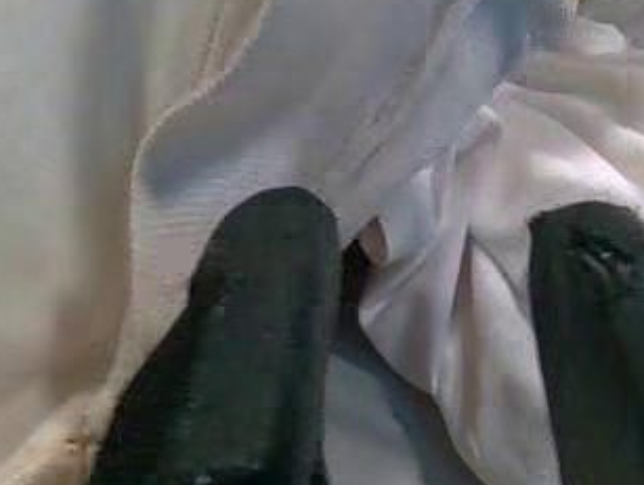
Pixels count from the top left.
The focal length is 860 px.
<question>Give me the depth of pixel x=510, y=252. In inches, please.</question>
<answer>About 8.0 inches</answer>
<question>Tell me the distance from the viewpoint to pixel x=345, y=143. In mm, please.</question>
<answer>About 139 millimetres</answer>
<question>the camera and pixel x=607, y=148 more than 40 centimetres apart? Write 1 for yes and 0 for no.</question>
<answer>0</answer>
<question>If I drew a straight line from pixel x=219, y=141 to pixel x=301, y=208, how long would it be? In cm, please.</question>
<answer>About 2.2 centimetres</answer>
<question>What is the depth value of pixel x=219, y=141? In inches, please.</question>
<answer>About 4.5 inches</answer>
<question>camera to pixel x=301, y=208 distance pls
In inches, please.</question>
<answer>About 3.8 inches</answer>
